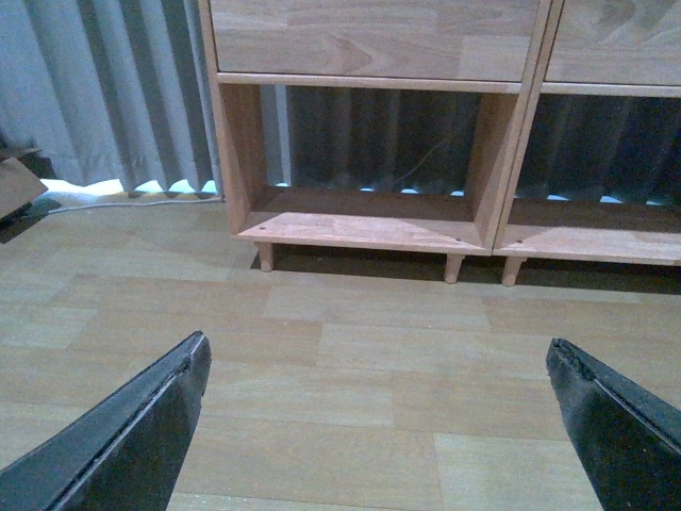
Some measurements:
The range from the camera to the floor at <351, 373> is 788 millimeters.
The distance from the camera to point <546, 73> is 746 millimeters.
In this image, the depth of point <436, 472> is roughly 630 millimeters.
